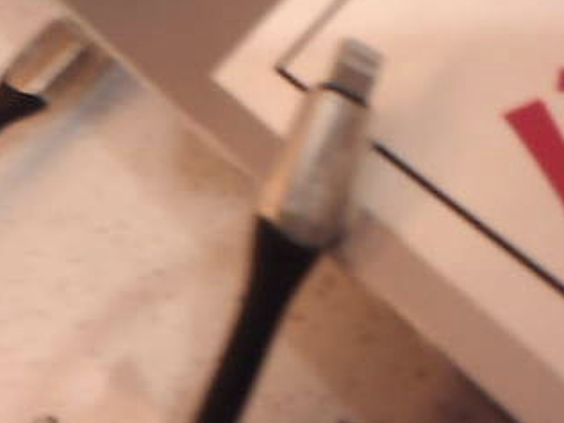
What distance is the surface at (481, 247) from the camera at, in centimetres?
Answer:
9.5 centimetres
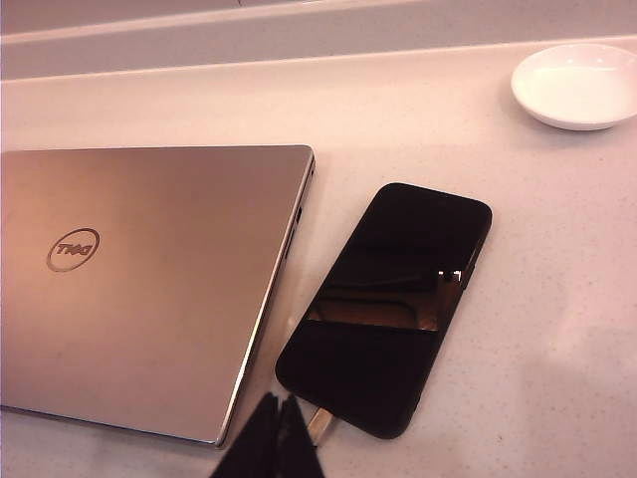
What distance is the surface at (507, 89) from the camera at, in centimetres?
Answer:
38.9 centimetres
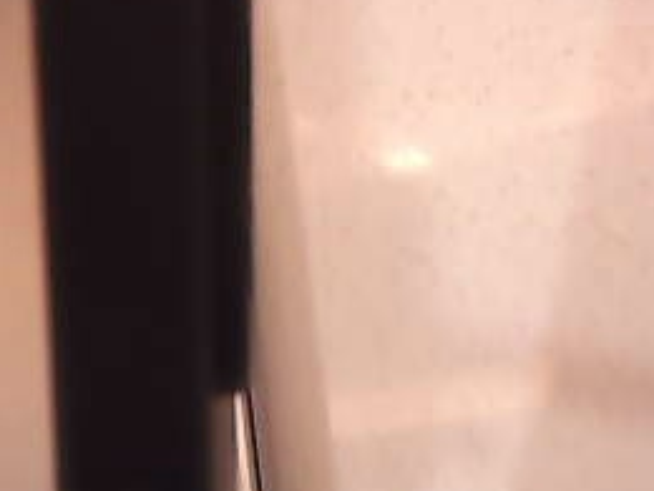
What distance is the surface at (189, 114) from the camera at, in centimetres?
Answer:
6.7 centimetres
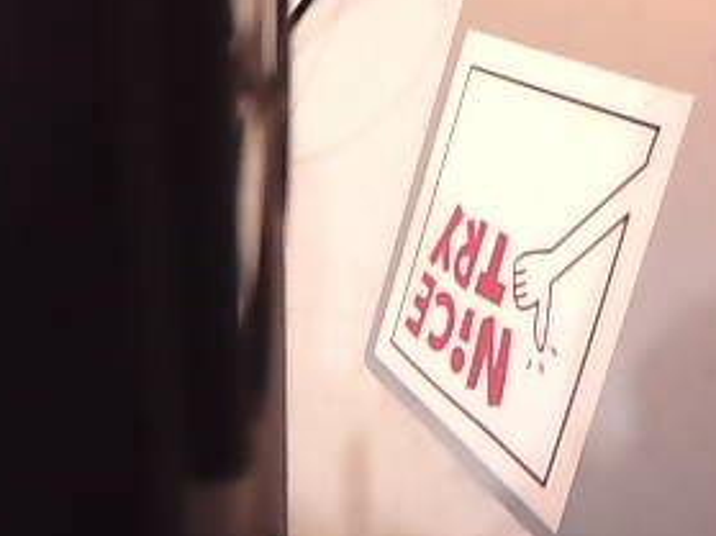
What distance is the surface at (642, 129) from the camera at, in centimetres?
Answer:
23.0 centimetres
